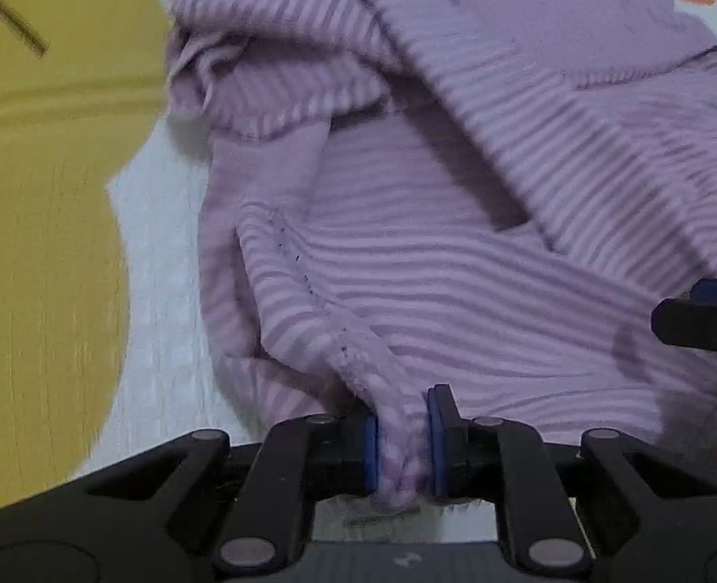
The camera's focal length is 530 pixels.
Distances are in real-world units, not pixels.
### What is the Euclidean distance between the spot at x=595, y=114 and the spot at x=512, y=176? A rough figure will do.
7 centimetres

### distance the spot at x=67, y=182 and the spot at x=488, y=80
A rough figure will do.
21 centimetres

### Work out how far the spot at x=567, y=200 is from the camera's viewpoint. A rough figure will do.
23 centimetres

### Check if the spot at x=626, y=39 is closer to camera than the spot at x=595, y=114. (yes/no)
no

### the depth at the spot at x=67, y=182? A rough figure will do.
21 centimetres

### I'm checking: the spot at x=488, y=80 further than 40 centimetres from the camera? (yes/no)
no

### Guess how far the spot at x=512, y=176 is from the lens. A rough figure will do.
23 centimetres

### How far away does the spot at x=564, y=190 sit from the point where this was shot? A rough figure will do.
24 centimetres

